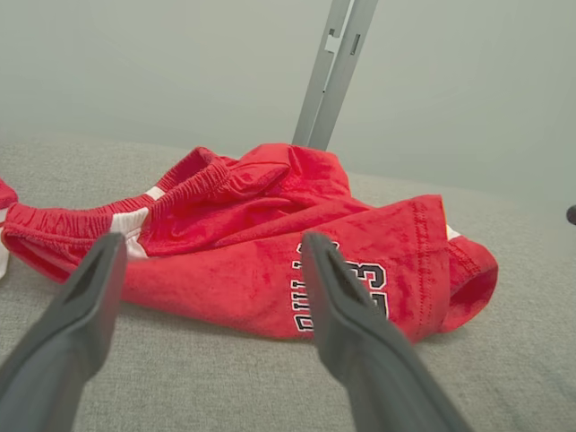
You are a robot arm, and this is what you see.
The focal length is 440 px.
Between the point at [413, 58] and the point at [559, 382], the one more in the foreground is the point at [559, 382].
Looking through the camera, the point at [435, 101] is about 906 millimetres away.
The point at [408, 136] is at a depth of 933 millimetres.
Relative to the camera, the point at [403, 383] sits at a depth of 73 millimetres.
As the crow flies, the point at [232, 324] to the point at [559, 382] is 226 millimetres.
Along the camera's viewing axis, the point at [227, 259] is 268 millimetres out.
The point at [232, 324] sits 259 millimetres from the camera.
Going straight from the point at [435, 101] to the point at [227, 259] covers 753 millimetres.
